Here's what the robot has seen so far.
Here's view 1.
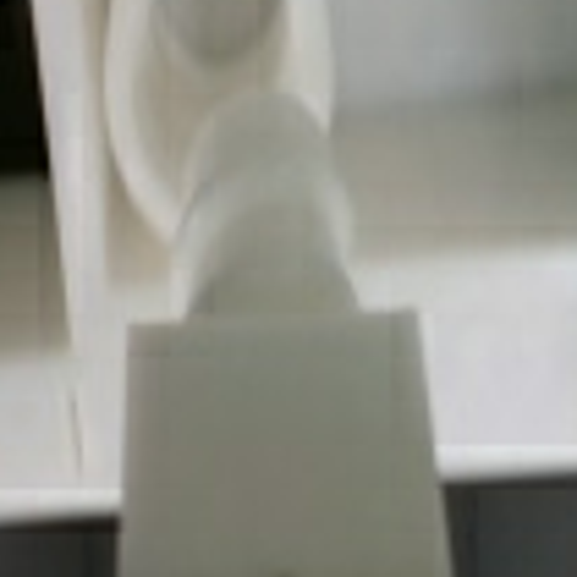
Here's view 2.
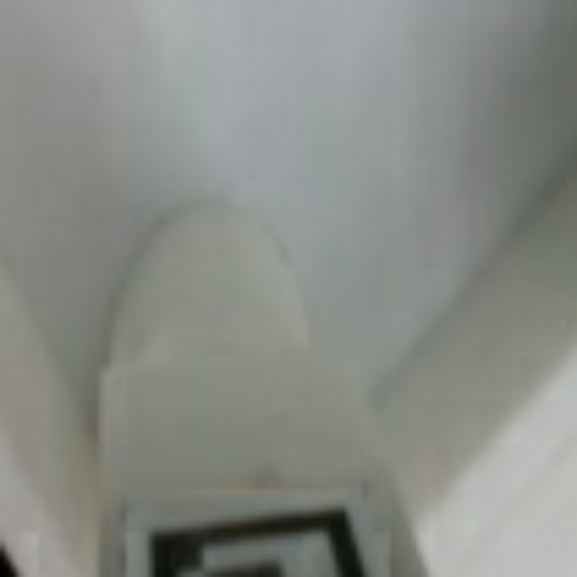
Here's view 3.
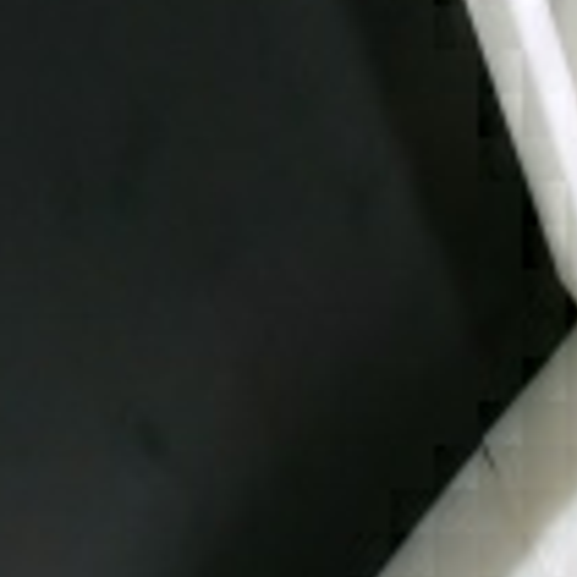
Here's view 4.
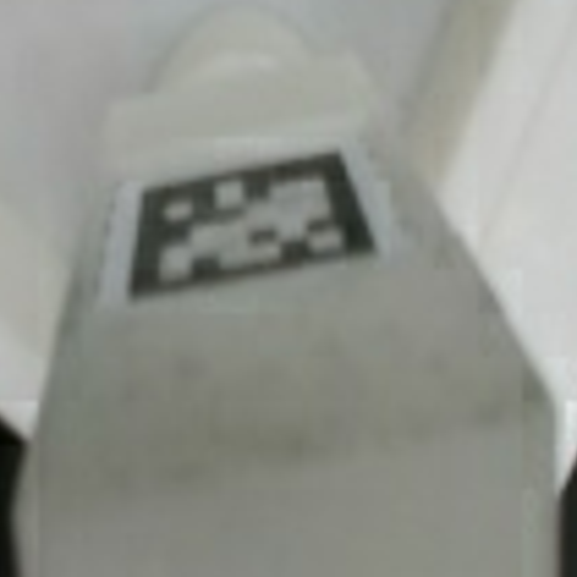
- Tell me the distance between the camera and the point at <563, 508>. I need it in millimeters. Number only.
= 152
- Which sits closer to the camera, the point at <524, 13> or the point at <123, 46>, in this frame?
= point at <524, 13>
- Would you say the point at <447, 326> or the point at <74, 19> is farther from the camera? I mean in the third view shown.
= point at <447, 326>
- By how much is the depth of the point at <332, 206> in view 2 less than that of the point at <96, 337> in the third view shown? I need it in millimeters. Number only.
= 62
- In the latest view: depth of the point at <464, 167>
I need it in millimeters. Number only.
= 113
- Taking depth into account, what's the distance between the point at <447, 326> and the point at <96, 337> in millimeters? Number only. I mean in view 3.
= 87
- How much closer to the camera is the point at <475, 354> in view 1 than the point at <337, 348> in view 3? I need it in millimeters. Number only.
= 68
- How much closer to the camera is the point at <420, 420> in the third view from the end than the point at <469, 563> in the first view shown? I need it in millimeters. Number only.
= 73
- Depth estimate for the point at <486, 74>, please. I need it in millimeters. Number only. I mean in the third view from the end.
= 139
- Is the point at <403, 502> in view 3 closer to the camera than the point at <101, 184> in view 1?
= no
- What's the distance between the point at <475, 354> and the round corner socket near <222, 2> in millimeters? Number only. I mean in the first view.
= 54
